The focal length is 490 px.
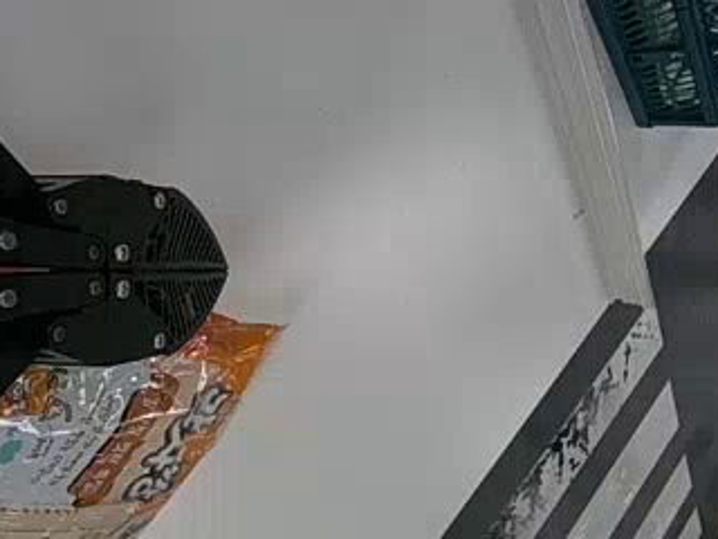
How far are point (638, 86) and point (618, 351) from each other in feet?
7.150

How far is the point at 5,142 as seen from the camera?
201 millimetres

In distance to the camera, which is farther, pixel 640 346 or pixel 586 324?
pixel 640 346

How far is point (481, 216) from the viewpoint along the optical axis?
1.239ft

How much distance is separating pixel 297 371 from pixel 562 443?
7.341ft

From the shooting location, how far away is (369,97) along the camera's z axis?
0.962ft

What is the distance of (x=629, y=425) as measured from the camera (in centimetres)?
261.0

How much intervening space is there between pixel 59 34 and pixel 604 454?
2.904 meters

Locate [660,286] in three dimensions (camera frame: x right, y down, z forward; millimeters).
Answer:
(1518, 85, 2401)

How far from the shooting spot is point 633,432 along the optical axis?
2.663 metres

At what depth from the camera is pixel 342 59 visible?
0.277m

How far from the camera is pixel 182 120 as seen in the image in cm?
23.7

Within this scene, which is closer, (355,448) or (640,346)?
(355,448)

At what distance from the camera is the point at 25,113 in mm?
202

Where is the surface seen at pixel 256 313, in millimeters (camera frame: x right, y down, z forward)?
(-60, 26, 287)

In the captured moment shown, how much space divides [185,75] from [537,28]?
0.838 ft

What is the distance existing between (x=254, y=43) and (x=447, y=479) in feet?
1.258

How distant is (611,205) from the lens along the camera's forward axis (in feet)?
1.433

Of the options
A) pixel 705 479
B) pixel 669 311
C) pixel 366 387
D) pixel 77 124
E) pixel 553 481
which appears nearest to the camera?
pixel 77 124

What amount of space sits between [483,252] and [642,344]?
2.485 m

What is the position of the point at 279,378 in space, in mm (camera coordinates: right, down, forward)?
(-50, 68, 308)

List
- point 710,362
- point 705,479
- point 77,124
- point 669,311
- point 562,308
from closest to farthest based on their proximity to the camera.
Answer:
point 77,124
point 562,308
point 669,311
point 710,362
point 705,479

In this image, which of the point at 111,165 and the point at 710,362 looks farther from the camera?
the point at 710,362
